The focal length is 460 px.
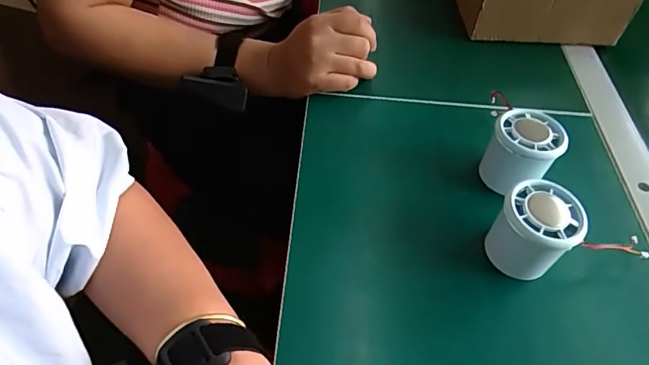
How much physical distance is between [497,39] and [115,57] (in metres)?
0.455

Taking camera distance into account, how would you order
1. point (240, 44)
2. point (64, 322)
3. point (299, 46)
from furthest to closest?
point (240, 44) → point (299, 46) → point (64, 322)

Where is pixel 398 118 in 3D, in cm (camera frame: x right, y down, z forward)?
(7.6, -6.6, 47.1)

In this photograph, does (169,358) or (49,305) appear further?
(169,358)

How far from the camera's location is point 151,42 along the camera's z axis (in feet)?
1.665

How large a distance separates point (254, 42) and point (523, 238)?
1.155 ft

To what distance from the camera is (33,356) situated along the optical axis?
23.1cm

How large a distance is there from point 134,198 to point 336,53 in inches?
9.41

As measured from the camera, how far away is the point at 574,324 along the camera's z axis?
34.0cm

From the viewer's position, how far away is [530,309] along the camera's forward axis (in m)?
0.344

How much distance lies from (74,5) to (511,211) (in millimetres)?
458

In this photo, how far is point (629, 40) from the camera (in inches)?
66.74

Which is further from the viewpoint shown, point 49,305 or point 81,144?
point 81,144

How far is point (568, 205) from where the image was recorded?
0.332 m

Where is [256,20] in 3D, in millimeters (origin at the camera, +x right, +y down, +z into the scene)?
(-96, -229, 647)

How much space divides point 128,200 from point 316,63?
223mm

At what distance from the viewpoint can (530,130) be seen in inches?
14.89

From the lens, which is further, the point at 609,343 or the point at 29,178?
the point at 609,343

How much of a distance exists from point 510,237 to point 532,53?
0.341 metres

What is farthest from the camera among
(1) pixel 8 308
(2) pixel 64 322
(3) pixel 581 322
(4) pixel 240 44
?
(4) pixel 240 44

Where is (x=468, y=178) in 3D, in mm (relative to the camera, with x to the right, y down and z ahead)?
(133, -4, 423)

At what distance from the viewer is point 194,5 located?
59.2 centimetres

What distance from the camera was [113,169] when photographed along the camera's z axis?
0.324 metres
